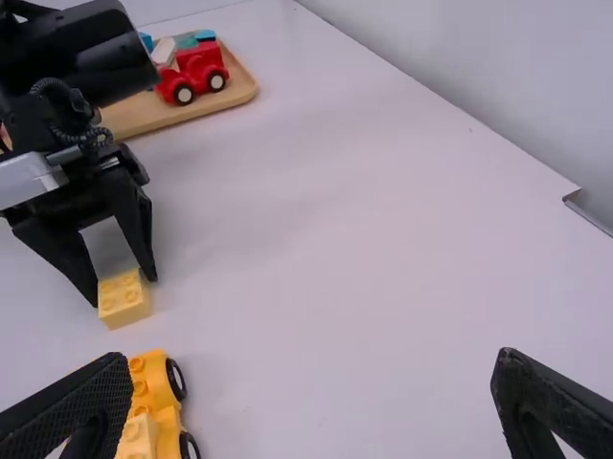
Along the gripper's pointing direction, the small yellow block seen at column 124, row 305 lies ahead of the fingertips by 151 millimeters.
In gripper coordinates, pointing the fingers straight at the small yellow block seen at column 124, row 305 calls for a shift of 135 millimeters to the left and 93 millimeters down.
